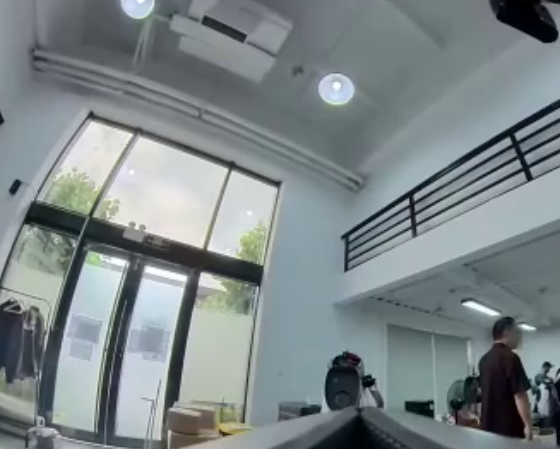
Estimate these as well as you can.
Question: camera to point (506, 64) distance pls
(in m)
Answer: 2.40 m

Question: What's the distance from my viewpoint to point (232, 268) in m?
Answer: 3.84 m

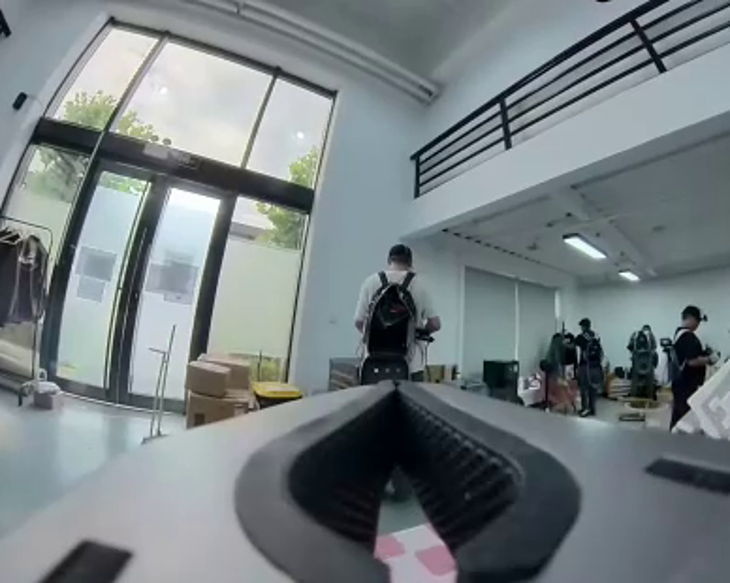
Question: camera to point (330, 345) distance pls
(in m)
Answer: 3.13 m

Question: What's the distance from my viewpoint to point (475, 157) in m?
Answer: 2.75 m

